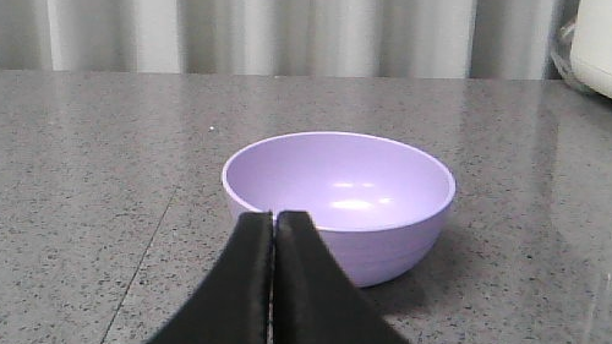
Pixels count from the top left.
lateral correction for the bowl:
Right.
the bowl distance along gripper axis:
246 mm.
